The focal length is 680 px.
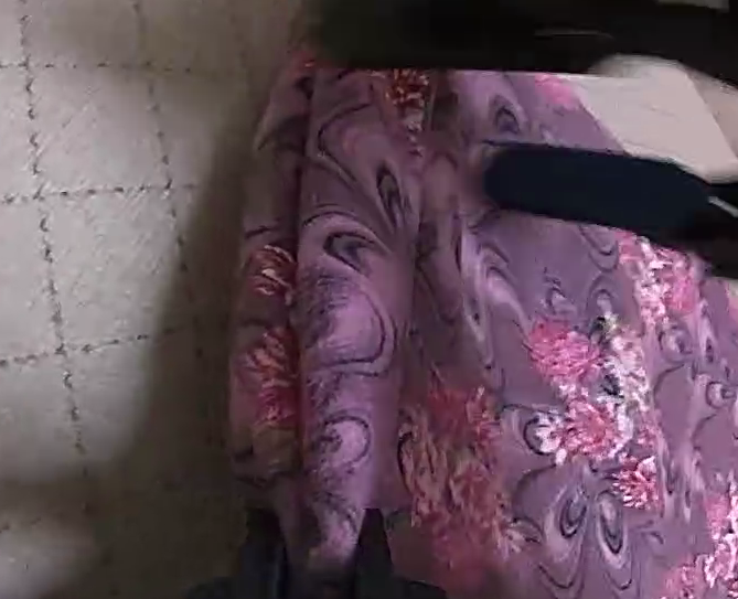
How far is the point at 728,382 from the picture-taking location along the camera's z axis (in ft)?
0.908

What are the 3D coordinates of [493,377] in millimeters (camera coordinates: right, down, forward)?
(31, 19, 167)

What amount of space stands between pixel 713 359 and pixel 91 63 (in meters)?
0.263

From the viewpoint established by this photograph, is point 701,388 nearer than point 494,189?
No

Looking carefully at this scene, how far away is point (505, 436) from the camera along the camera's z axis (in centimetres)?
16.6

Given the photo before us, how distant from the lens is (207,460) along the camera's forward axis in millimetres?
143

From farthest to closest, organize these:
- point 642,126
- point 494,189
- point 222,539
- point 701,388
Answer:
point 642,126 → point 701,388 → point 494,189 → point 222,539

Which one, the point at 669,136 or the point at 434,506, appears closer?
the point at 434,506

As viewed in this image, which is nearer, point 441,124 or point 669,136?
point 441,124

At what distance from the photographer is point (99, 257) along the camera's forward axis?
5.22 inches

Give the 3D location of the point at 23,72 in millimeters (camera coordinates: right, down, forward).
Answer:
(-70, -48, 122)

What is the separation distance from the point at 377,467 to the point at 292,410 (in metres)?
0.020

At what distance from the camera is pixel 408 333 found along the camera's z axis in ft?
0.527

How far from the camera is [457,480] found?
0.508 ft

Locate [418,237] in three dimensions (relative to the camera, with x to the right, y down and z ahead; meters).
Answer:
(0.012, -0.015, 0.163)

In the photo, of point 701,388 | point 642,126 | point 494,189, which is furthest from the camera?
point 642,126

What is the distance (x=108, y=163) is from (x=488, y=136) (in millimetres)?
102

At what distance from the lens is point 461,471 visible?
156mm

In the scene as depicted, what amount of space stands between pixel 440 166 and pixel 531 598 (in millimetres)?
113

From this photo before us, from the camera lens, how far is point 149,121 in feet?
0.478

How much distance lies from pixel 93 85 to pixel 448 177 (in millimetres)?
90

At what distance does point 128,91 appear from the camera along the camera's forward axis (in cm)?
14.2

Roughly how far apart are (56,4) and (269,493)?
114 mm
